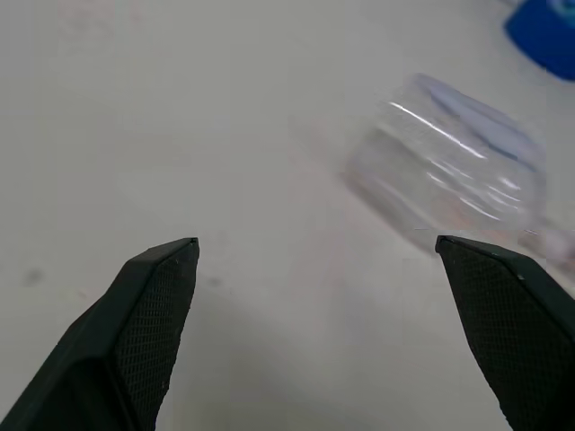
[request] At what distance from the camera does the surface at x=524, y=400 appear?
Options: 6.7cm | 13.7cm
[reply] 6.7cm
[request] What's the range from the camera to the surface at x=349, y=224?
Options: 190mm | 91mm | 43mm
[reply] 190mm
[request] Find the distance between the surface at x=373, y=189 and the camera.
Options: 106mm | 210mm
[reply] 210mm
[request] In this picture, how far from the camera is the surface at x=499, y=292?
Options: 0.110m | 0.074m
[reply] 0.074m
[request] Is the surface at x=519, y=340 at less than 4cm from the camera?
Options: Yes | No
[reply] No
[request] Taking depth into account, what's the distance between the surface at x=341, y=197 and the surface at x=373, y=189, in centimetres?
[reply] 2.3cm.
